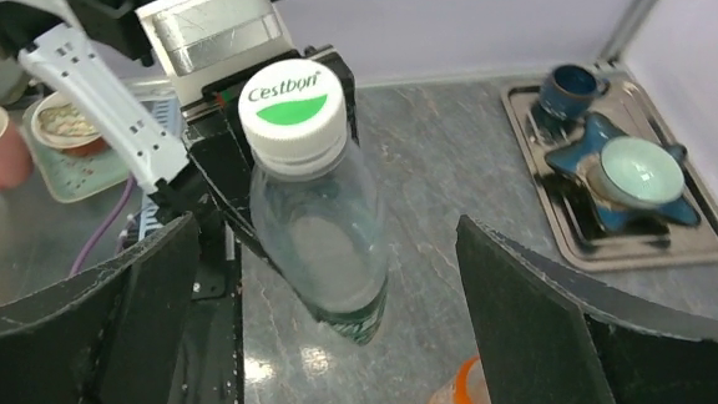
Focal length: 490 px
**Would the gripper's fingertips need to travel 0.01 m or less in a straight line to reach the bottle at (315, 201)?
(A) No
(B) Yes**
A

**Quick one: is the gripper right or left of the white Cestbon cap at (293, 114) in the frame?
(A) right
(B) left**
A

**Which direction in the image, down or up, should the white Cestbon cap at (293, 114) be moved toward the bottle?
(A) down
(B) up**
A

